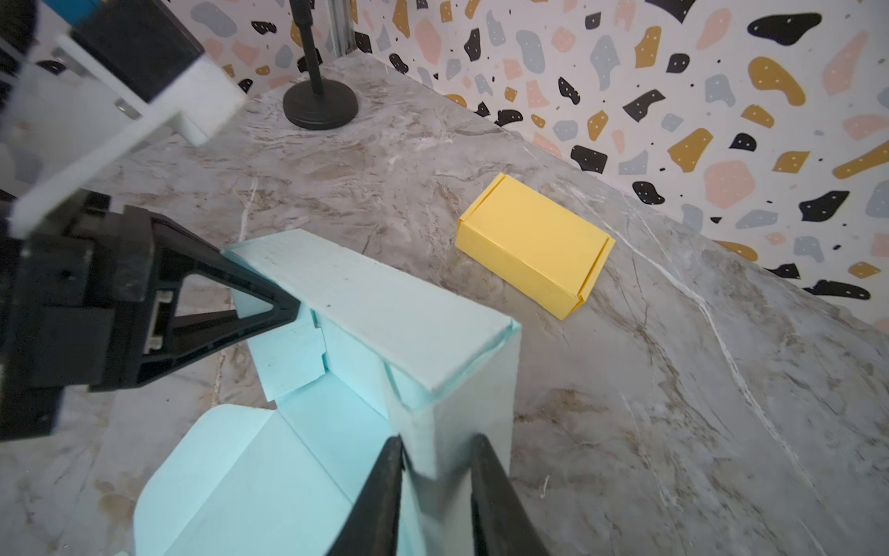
Left/right direction to push the paper box seen at [393, 357] to the yellow box seen at [532, 242]: right.
Judged by distance to the camera, the paper box seen at [393, 357] versus the yellow box seen at [532, 242] is closer.
In image terms, the vertical direction the paper box seen at [393, 357] must move to reach the yellow box seen at [532, 242] is up.
